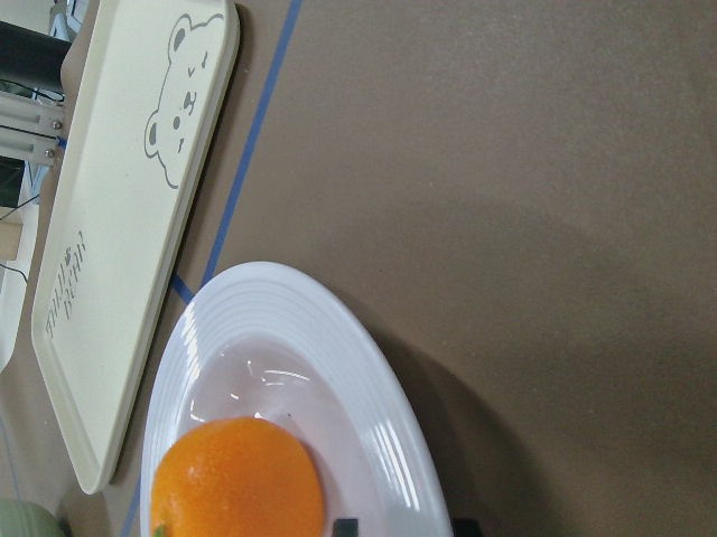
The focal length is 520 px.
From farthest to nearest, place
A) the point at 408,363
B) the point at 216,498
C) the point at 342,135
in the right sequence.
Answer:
the point at 342,135, the point at 408,363, the point at 216,498

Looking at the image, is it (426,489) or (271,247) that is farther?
(271,247)

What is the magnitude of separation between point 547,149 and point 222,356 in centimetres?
15.9

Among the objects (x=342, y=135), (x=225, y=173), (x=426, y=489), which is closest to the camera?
(x=426, y=489)

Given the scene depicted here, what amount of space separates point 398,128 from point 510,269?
78 millimetres

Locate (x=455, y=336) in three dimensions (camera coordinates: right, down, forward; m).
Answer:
(0.034, 0.025, 0.182)

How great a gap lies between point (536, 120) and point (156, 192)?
0.286m

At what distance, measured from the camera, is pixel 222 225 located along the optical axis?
304 mm

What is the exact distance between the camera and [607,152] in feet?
0.495

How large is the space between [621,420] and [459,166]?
0.320 feet

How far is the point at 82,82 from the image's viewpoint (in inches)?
19.32

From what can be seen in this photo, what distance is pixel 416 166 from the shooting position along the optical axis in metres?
0.202

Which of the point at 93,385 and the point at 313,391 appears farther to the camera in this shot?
the point at 93,385

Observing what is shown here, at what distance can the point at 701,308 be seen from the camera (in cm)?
13.1

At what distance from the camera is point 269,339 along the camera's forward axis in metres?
0.206

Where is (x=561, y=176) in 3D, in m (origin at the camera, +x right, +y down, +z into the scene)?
(0.063, -0.028, 0.160)

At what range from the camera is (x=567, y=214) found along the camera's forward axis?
15.8cm

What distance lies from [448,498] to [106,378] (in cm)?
32.6

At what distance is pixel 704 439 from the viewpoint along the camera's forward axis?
0.127 meters

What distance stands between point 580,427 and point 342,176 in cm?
14.0

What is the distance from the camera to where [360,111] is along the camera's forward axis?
0.227 metres

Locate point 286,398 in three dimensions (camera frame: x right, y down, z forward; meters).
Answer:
(-0.030, 0.054, 0.212)

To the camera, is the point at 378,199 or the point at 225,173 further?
the point at 225,173
